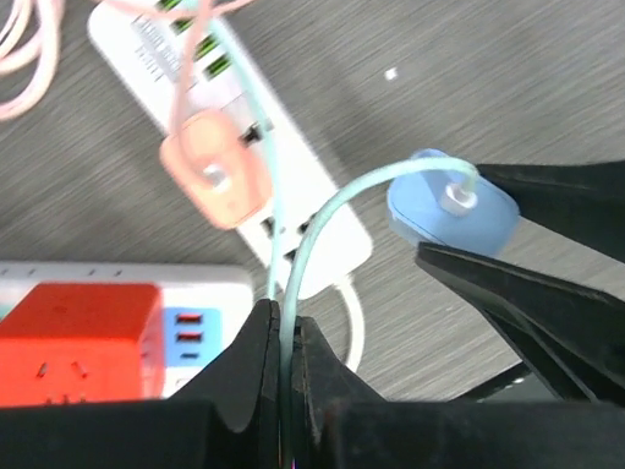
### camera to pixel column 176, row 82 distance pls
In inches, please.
8.9 inches

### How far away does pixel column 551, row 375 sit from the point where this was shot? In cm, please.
16.6 centimetres

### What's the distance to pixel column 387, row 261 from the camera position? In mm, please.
295 millimetres

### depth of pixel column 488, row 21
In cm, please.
26.4 centimetres

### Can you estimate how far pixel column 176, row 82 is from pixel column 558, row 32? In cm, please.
18.9 centimetres

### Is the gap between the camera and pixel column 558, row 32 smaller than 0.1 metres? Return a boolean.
false

